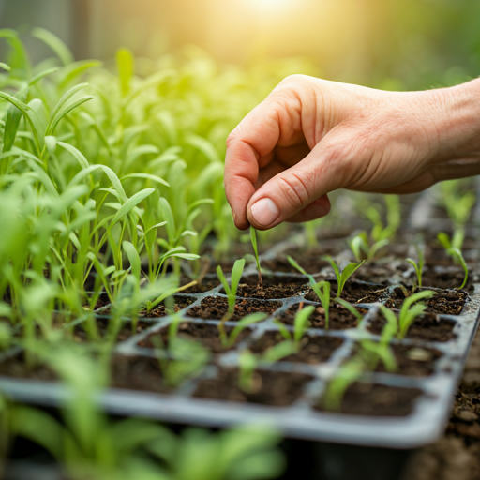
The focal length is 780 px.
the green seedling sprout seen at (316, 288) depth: 381 millimetres
